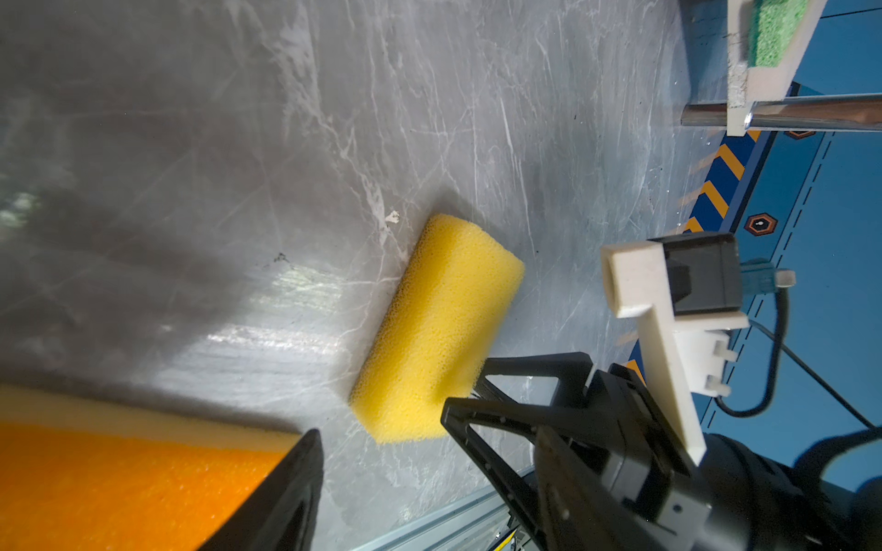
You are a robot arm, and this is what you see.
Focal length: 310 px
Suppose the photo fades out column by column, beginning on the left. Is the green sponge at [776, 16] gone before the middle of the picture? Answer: no
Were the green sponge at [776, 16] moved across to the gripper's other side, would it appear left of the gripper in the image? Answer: yes
